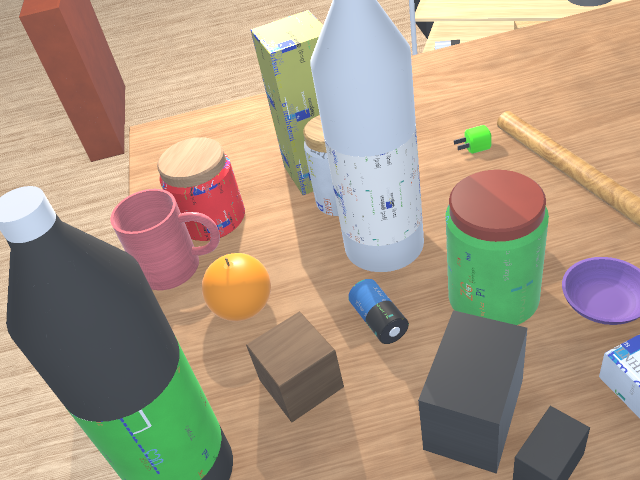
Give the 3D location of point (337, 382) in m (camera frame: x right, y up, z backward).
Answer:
(0.016, -0.129, -0.606)

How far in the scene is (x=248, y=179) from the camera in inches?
34.02

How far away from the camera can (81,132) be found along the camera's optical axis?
200.7 centimetres

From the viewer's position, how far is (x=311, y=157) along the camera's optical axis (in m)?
0.730

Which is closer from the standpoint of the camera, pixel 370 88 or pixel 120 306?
pixel 120 306

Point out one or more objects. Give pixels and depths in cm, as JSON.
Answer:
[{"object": "block", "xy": [296, 365], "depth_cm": 57.1}, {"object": "plug", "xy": [475, 139], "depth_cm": 81.0}]

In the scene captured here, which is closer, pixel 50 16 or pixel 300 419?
pixel 300 419

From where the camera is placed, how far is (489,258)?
1.855 ft

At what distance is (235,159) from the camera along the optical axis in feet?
2.953

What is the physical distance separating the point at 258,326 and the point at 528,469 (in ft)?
0.983

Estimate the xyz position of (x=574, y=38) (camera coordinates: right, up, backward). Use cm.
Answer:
(37.5, 29.7, -98.3)

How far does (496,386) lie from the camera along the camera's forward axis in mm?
506

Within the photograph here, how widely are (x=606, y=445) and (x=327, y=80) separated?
0.376m

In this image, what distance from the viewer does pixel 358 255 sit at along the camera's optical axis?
0.708 meters

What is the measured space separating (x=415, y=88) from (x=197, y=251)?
414 mm

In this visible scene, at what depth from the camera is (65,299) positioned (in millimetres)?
384

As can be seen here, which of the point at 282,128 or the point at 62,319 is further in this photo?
the point at 282,128

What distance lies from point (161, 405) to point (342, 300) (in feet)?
0.897
